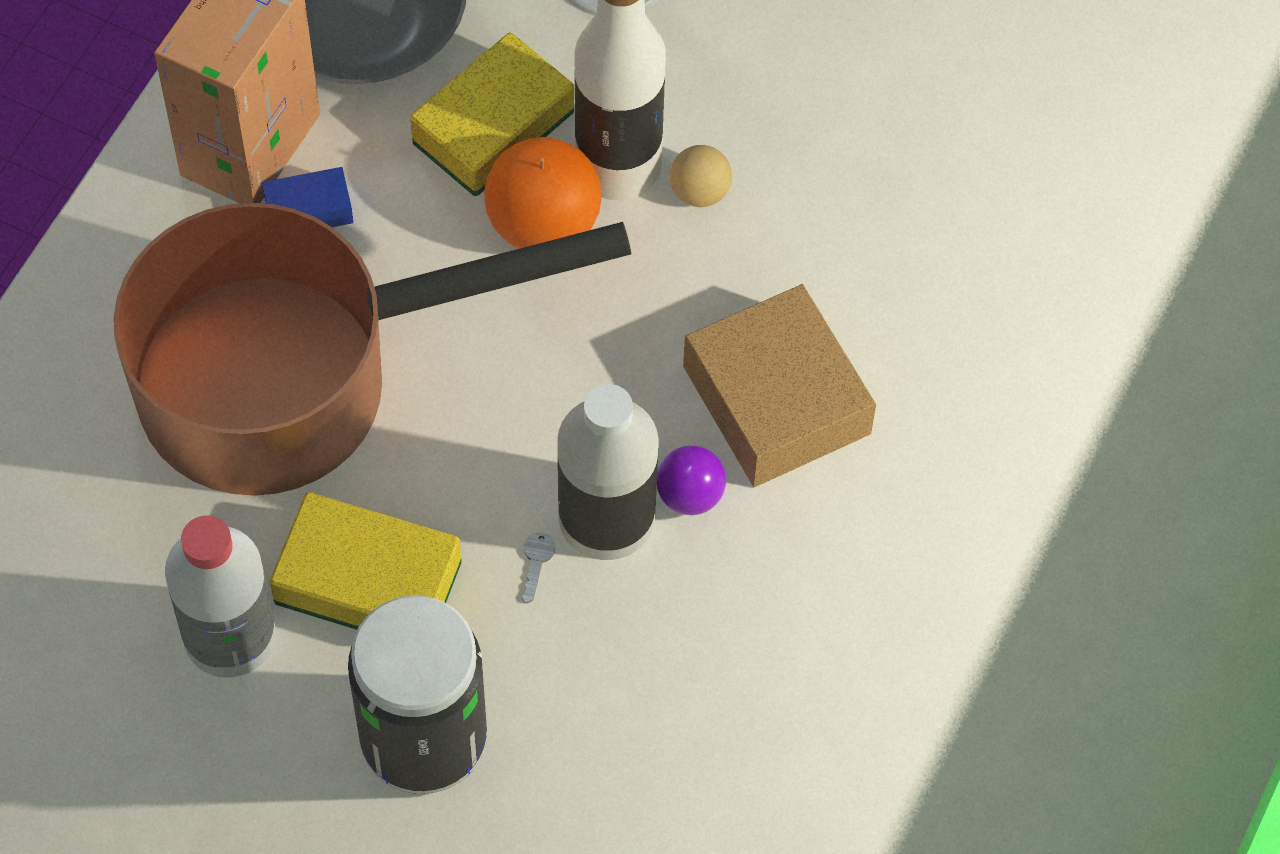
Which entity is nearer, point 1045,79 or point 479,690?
point 479,690

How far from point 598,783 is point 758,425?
257 mm

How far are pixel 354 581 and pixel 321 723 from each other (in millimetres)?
93

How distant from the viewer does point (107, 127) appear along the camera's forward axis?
3.02 m

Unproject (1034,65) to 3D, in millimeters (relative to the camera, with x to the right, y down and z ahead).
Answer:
(279, -256, 2309)

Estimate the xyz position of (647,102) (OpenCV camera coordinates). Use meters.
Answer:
(0.005, -0.214, 2.153)

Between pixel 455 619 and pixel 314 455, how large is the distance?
0.21 metres

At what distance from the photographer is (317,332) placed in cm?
219.8

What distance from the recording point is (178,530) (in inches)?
84.03

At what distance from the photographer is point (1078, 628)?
211.3 cm

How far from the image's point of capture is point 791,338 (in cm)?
215.5

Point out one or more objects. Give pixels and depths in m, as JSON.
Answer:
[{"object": "ball", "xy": [700, 176], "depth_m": 2.217}, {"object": "box", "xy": [238, 91], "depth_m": 2.117}]

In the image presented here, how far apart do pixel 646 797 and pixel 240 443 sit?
0.34 m

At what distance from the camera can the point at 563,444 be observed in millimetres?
2037

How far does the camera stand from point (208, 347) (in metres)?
2.19

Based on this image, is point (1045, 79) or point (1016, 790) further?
point (1045, 79)

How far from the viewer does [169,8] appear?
308.2 cm
